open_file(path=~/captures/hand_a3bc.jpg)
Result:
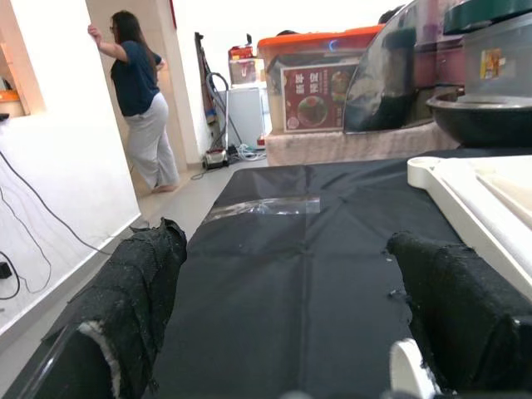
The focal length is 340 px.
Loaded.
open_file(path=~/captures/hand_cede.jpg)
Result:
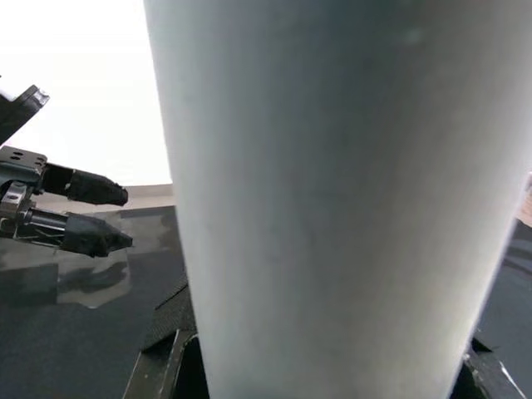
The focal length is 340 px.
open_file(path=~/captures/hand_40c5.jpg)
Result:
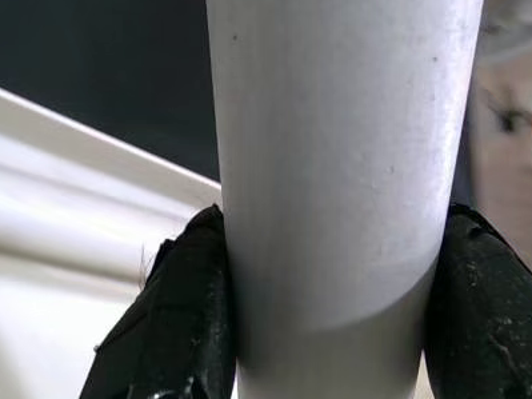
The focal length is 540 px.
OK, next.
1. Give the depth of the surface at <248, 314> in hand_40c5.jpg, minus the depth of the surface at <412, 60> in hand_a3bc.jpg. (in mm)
-876 mm
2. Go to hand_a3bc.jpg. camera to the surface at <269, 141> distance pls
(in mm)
1023 mm
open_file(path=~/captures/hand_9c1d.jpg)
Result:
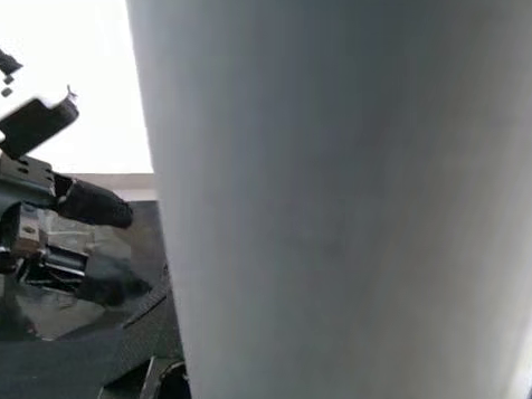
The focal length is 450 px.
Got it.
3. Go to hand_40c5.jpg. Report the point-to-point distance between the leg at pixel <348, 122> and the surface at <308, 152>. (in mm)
6 mm
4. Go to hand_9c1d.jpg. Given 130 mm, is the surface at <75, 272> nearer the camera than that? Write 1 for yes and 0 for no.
0
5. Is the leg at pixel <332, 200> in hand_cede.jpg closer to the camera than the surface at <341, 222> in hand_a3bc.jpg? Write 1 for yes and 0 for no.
1
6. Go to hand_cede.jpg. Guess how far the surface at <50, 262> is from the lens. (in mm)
304 mm
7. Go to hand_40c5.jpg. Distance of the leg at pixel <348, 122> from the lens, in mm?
62 mm
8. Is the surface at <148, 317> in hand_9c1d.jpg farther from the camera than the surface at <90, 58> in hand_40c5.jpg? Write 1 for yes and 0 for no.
0
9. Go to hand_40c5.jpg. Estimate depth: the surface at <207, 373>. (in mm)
65 mm
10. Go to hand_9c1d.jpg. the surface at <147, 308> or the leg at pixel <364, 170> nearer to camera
the leg at pixel <364, 170>
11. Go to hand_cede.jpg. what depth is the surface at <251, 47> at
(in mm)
41 mm
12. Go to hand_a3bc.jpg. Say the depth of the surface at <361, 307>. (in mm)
274 mm
